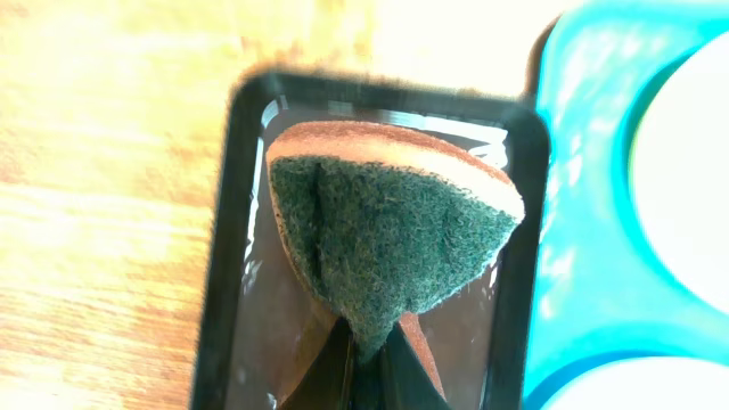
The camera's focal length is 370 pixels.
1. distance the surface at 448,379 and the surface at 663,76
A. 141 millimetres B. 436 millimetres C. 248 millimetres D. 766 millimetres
C. 248 millimetres
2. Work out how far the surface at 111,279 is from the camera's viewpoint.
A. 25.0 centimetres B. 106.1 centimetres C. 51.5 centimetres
A. 25.0 centimetres
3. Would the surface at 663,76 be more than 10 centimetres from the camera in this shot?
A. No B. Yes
B. Yes
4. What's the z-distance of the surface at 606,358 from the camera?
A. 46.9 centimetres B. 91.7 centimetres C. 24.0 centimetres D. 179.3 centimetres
C. 24.0 centimetres
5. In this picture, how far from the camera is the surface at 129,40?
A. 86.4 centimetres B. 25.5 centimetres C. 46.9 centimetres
B. 25.5 centimetres
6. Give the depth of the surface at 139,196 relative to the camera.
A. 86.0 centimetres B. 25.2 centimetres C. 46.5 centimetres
B. 25.2 centimetres
